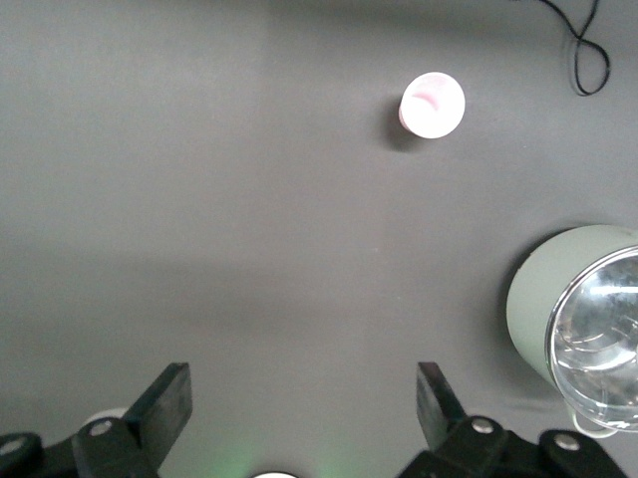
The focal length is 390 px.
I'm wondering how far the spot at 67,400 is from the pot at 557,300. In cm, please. Just about 76.6cm.
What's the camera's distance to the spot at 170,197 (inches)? 22.6in.
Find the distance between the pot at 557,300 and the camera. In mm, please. I'd say 465mm.
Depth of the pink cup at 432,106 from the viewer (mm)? Approximately 533mm.
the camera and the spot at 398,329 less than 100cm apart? yes
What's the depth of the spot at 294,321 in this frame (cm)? That's 60.9cm.
